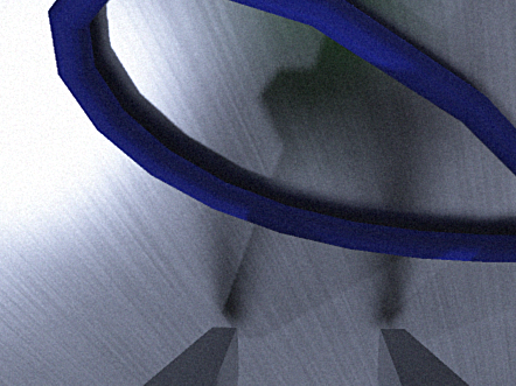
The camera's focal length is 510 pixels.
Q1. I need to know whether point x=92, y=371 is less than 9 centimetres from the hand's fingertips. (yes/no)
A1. Yes.

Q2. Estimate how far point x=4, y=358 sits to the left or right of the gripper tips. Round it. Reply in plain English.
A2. Probably 8 centimetres left.

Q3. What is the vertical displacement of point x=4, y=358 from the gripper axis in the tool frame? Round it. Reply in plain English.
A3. 1 centimetre down in the tool frame.

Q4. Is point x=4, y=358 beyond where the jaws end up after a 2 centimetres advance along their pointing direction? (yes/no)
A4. No.

